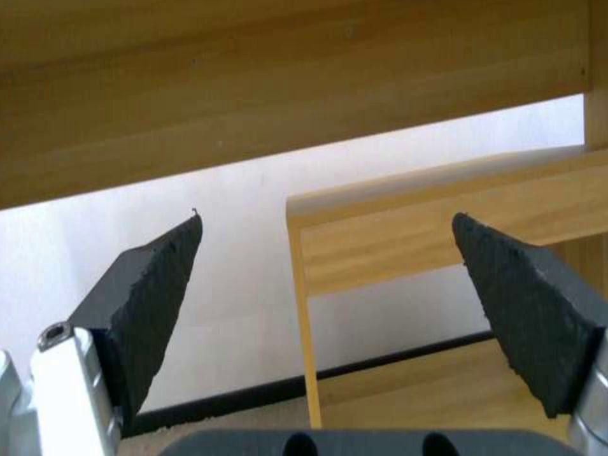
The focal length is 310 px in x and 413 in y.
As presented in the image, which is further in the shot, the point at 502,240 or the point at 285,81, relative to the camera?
the point at 285,81

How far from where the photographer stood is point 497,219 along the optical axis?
437 millimetres

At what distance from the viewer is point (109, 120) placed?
585 millimetres

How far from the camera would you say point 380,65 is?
1.990 feet

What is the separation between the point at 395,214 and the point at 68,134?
0.61 metres

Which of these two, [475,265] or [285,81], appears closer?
[475,265]

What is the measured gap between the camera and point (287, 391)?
3.131 feet

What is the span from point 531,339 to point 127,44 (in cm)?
68.4

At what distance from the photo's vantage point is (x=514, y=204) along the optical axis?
1.435ft

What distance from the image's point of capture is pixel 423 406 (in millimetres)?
696

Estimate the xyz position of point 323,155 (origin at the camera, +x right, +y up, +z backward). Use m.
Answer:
(0.054, 0.157, -0.892)

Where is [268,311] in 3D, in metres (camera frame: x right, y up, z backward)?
(-0.110, -0.190, -0.941)

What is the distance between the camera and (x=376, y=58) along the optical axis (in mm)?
604

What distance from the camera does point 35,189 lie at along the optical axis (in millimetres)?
591

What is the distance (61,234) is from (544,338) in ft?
3.60

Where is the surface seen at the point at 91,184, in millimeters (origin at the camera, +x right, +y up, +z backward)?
(-414, 64, -596)

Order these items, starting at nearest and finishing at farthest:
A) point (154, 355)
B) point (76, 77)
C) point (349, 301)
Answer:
point (154, 355), point (76, 77), point (349, 301)

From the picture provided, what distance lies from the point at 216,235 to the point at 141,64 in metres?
0.42

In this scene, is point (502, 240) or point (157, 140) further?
point (157, 140)

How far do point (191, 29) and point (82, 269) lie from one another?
0.65m

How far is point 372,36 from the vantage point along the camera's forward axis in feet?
1.97

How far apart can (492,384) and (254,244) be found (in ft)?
2.18

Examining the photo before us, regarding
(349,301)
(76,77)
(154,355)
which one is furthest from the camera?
(349,301)
